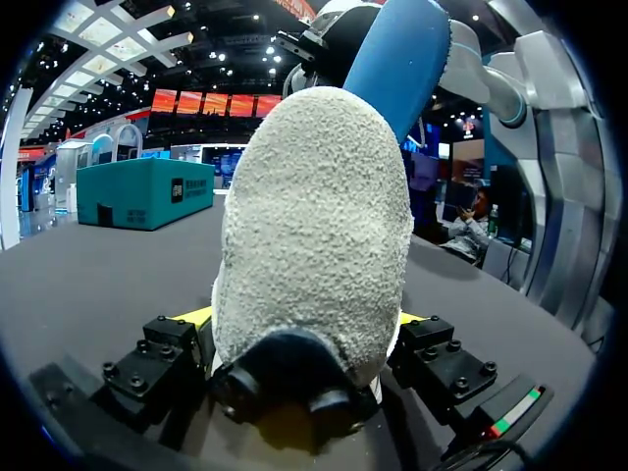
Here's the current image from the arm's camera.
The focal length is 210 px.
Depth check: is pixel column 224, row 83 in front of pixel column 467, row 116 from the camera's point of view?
No
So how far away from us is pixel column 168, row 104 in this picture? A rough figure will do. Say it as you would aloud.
Four hundred one centimetres
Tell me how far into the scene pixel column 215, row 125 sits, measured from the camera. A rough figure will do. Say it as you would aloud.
Four hundred fifty-eight centimetres
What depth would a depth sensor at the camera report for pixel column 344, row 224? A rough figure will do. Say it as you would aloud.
Five centimetres
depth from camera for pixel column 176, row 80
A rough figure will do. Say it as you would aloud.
Three hundred sixty-six centimetres
